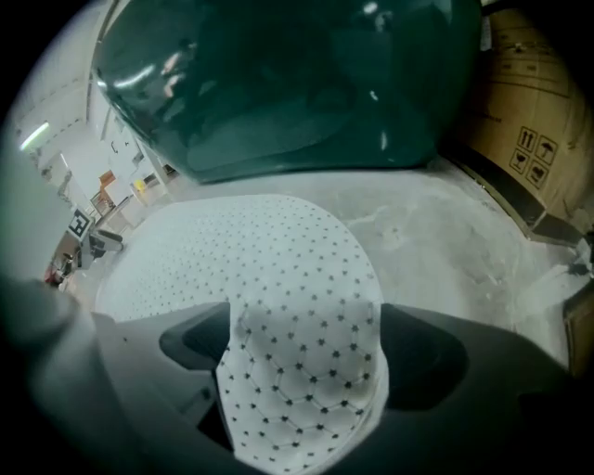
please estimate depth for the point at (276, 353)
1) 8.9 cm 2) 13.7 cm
1
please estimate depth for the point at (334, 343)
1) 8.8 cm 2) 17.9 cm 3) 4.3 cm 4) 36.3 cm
1
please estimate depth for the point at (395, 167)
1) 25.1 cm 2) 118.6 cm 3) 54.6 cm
1
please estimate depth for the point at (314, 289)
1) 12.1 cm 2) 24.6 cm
1
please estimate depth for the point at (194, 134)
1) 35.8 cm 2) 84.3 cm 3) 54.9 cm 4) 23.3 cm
4
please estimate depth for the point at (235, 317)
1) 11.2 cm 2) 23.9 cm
1
